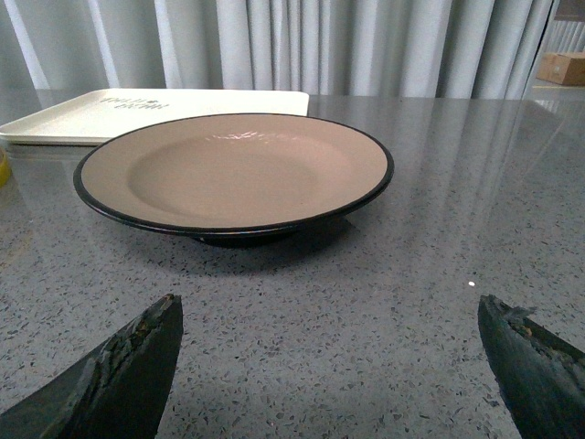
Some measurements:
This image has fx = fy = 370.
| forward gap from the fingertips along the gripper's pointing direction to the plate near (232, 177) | 0.21 metres |
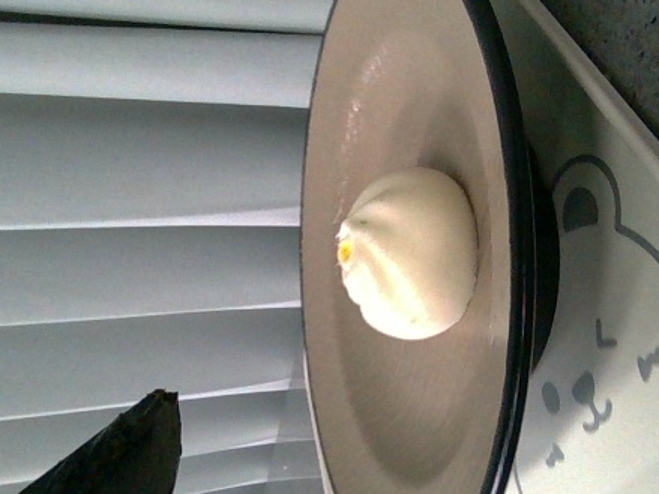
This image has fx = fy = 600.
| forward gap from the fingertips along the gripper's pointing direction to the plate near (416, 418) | 0.10 metres |
